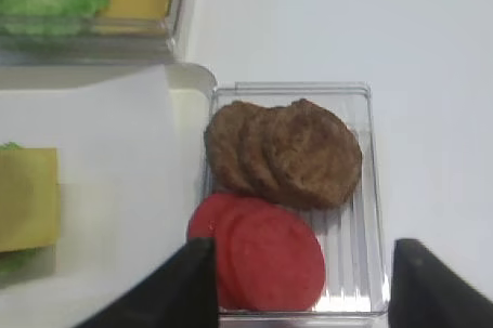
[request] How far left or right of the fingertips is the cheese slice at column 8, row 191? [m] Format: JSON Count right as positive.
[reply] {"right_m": -0.221}
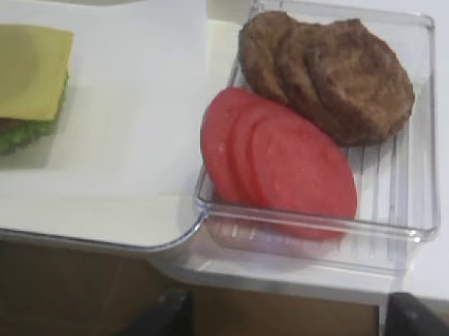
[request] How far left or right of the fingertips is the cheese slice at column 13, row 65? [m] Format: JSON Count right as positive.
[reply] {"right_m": -0.180}
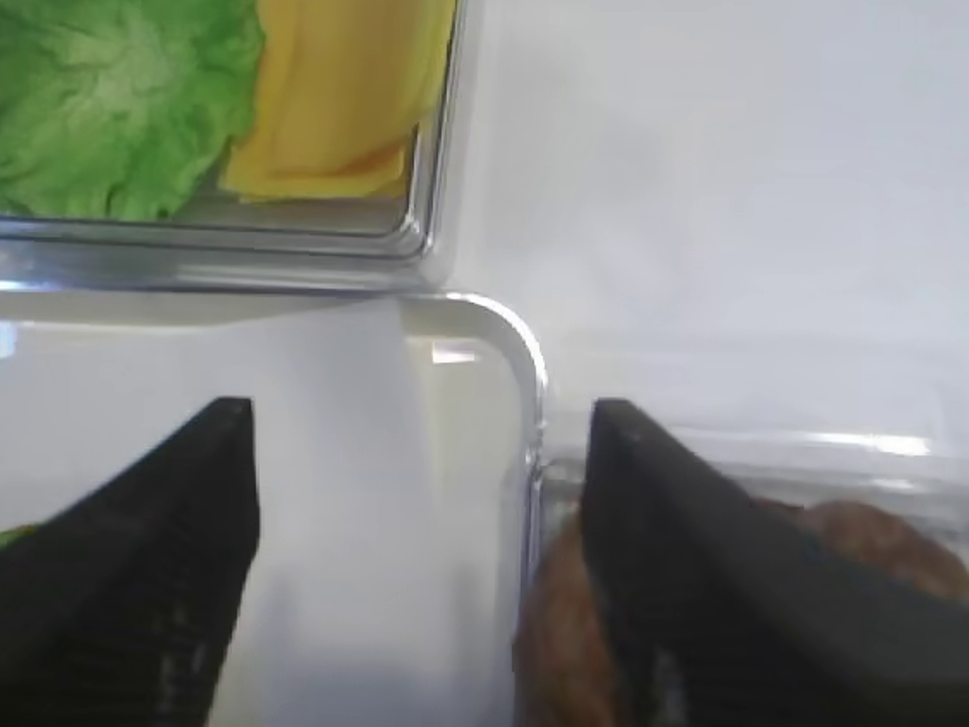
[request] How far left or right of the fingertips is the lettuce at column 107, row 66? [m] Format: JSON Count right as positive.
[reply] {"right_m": -0.120}
